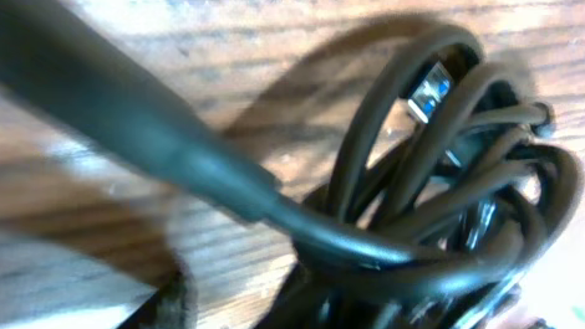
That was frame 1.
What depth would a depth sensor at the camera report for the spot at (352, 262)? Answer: About 7 centimeters.
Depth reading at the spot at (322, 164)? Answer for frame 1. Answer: It's roughly 10 centimeters from the lens.
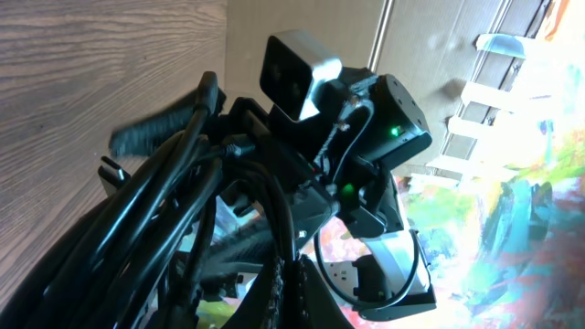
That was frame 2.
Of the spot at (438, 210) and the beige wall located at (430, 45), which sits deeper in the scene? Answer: It would be the spot at (438, 210).
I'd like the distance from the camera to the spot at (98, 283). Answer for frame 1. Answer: 8 centimeters.
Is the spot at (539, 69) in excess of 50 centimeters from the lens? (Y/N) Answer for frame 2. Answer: Y
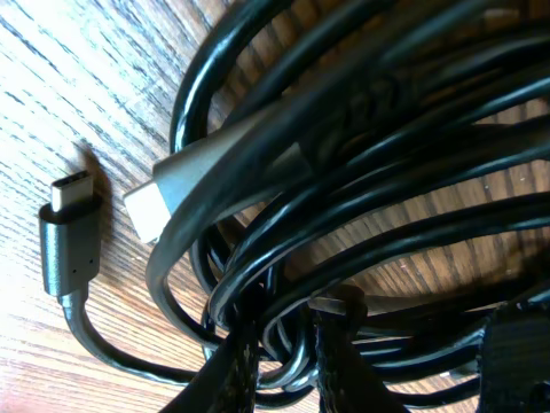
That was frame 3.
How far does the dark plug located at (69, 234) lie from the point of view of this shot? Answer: 8 centimeters, roughly.
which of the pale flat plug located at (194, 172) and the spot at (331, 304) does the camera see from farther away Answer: The spot at (331, 304).
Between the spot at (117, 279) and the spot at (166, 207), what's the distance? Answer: 5 centimeters or so.
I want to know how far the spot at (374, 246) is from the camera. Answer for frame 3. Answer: Its depth is about 7 centimeters.
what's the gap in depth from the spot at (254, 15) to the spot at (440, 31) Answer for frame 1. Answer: The spot at (440, 31) is 3 centimeters farther back.
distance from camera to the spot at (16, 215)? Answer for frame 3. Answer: Looks like 9 centimeters.
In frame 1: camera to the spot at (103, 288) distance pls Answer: 8 centimeters from the camera.
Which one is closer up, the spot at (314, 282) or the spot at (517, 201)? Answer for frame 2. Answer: Should be the spot at (314, 282).
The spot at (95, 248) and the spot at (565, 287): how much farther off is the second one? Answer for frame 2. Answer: Approximately 123 centimeters.
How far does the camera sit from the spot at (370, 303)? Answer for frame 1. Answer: I'd estimate 7 centimeters.
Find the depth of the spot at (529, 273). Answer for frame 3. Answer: Looks like 10 centimeters.
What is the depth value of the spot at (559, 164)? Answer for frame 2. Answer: That's 100 centimeters.
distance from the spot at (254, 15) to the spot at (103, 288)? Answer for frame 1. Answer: roughly 6 centimeters
